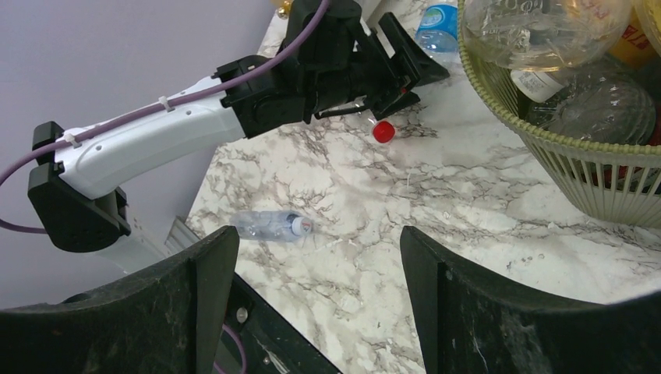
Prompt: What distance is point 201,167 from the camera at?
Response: 88.8 centimeters.

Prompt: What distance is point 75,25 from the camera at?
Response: 62.5 centimeters.

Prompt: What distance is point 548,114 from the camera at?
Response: 22.4 centimeters.

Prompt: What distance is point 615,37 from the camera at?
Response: 14.0 centimeters.

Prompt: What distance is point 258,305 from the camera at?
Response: 63.4 centimeters.

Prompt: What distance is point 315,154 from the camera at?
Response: 63.8 centimeters.

